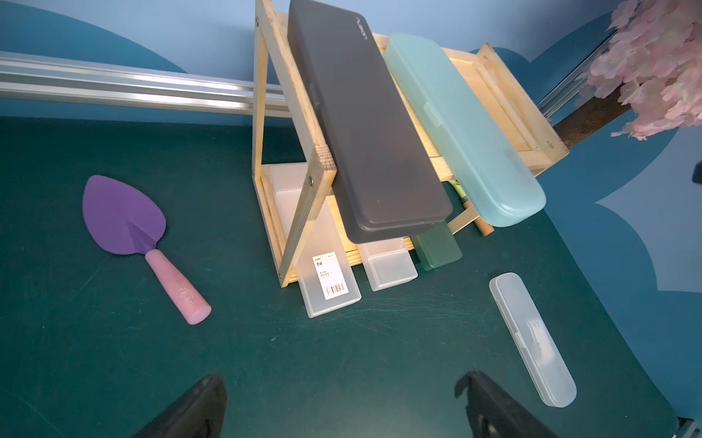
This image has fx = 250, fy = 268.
To line up with the gripper, the green case seen at [435, 244] must be moved to the left in this image.
The sideways direction that takes the gripper toward the teal case seen at [495, 178] is right.
Vertical direction in the photo, the teal case seen at [495, 178] to the green case seen at [435, 244]: down.
the teal case seen at [495, 178] is the destination; in depth from the camera, the green case seen at [435, 244] goes closer
